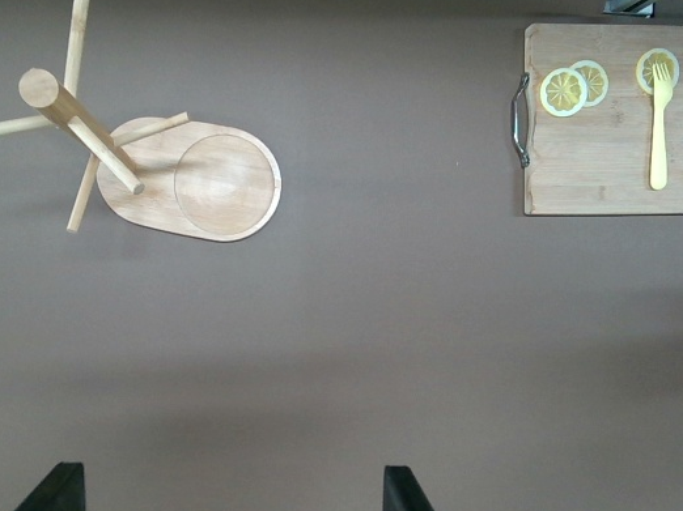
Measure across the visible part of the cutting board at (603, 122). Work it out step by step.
Physical span ~ 23.8 cm
Edges: (603, 25), (603, 213)
Apparent span = 213 - 25 = 188 px
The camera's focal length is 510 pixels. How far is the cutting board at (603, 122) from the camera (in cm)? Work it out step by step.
Distance from the camera = focal length * physical span / apparent span = 510 * 23.8 / 188 = 64.6 cm
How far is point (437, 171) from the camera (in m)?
0.639
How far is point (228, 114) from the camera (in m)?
0.612
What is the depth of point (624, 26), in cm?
64.1
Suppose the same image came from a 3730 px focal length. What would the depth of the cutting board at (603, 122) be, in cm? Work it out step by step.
Distance from the camera = focal length * physical span / apparent span = 3730 * 23.8 / 188 = 472.2 cm
